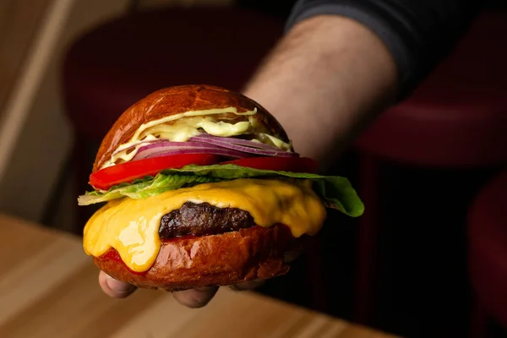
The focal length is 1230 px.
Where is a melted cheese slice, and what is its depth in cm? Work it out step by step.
Position in the image: (238, 193)
Endpoints: (84, 233), (316, 196)
Size in the image = √((316 − 84)² + (233 − 196)²) = 235 px
Real size ≈ 11.5 cm
Distance from the camera = focal length × real size / size in the image = 1230 × 11.5 / 235 = 60.2 cm
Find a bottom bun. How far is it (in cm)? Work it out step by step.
Position in the image: (212, 260)
Endpoints: (100, 269), (300, 247)
Size in the image = √((300 − 100)² + (269 − 247)²) = 201 px
Real size ≈ 9.7 cm
Distance from the camera = focal length × real size / size in the image = 1230 × 9.7 / 201 = 59.4 cm
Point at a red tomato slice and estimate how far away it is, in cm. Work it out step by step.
Position in the image: (147, 169)
Endpoints: (89, 181), (218, 155)
Size in the image = √((218 − 89)² + (181 − 155)²) = 132 px
Real size ≈ 6.5 cm
Distance from the camera = focal length × real size / size in the image = 1230 × 6.5 / 132 = 60.6 cm
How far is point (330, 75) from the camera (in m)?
0.807
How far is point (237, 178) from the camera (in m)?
0.617
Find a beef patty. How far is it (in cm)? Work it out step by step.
Position in the image: (203, 220)
Endpoints: (160, 224), (253, 217)
Size in the image = √((253 − 160)² + (224 − 217)²) = 93 px
Real size ≈ 4.5 cm
Distance from the camera = focal length × real size / size in the image = 1230 × 4.5 / 93 = 59.5 cm
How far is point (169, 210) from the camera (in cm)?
59.4
